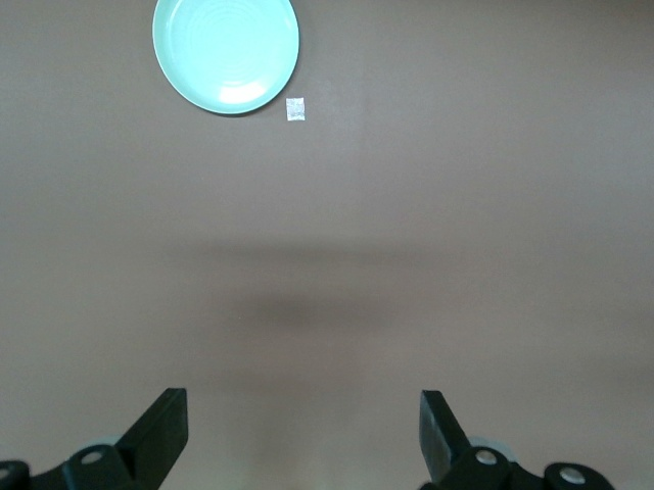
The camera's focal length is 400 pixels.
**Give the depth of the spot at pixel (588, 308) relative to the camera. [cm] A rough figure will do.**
62 centimetres

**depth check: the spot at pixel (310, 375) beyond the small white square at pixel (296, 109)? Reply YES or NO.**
YES

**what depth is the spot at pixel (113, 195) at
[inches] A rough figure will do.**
22 inches

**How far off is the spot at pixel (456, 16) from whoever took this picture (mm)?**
519 millimetres

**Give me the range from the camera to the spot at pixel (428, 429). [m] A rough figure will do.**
0.14 metres

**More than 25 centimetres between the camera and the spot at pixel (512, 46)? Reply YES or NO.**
YES

